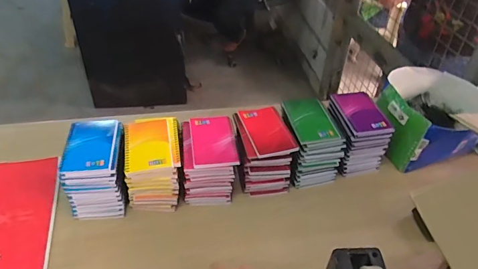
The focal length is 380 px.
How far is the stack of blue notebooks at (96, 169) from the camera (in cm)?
70.4
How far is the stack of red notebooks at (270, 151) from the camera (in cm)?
77.1
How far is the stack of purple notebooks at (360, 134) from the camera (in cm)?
82.7
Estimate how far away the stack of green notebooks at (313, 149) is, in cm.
78.8
